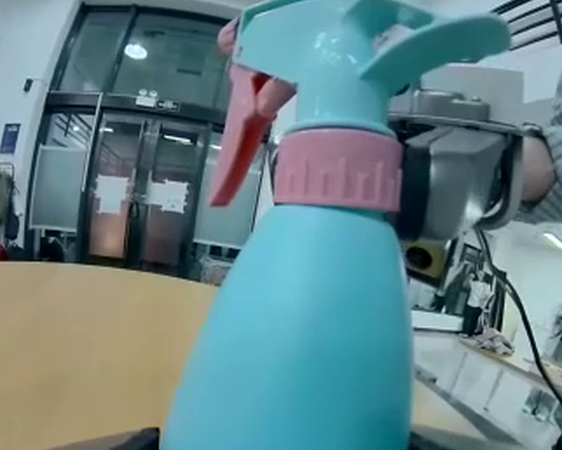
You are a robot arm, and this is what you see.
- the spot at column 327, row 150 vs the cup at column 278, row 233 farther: Not visible
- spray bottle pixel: column 290, row 431
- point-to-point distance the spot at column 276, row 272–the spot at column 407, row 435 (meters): 0.065
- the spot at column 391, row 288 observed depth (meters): 0.067
